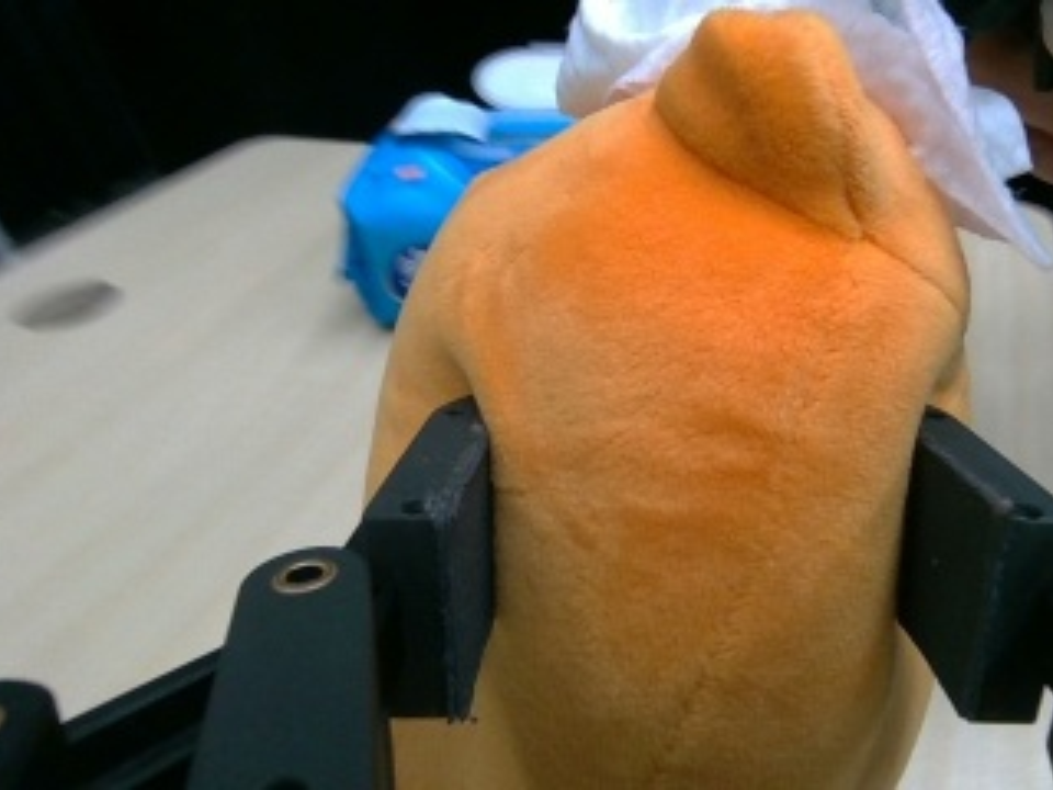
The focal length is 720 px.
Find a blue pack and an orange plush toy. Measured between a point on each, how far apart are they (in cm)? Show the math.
Blue pack: pixel (449, 139), depth ≈ 33.9 cm
Orange plush toy: pixel (686, 304), depth ≈ 8.1 cm
Difference in the image plane ≈ 14.3 cm
Depth difference = 33.9 − 8.1 = 25.8 cm
Straight-line distance = √(difference in the image plane² + depth difference²) = √(14.3² + 25.8²) = 29.5 cm
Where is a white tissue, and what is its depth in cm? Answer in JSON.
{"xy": [959, 123], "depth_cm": 8.8}
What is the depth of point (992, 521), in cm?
6.8
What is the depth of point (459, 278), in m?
0.092
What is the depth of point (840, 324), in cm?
7.9
